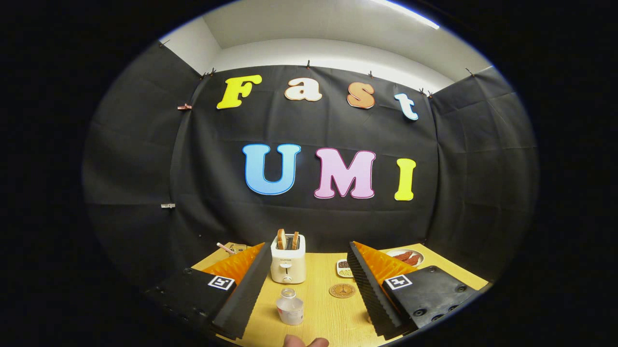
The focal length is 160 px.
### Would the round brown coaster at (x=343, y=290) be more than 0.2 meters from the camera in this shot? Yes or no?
Yes.

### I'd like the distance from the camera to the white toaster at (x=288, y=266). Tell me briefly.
The depth of the white toaster at (x=288, y=266) is 0.423 meters.

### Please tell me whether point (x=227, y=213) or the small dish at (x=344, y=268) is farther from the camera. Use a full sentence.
From the camera's viewpoint, the farther of point (x=227, y=213) and the small dish at (x=344, y=268) is point (x=227, y=213).

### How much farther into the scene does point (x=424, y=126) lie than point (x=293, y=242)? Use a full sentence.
The distance from the camera to point (x=424, y=126) exceeds that to point (x=293, y=242) by 0.451 meters.

